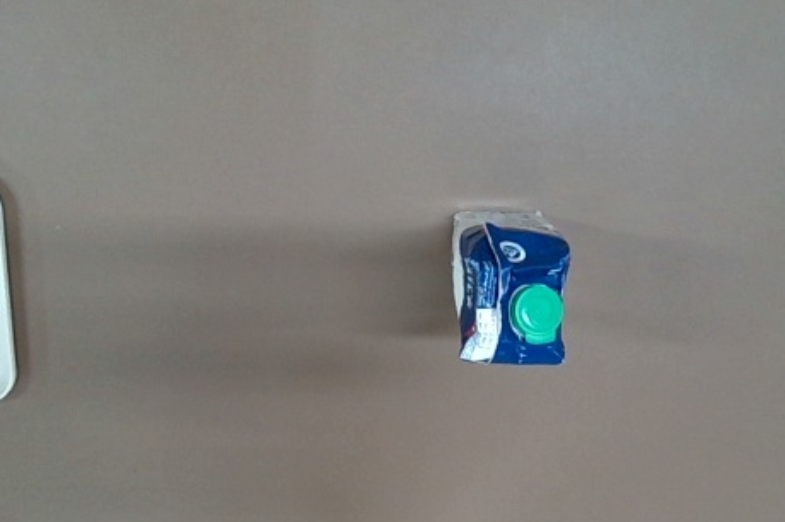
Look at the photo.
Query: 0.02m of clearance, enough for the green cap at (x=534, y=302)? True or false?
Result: false
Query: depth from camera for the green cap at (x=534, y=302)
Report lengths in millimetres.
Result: approx. 397mm
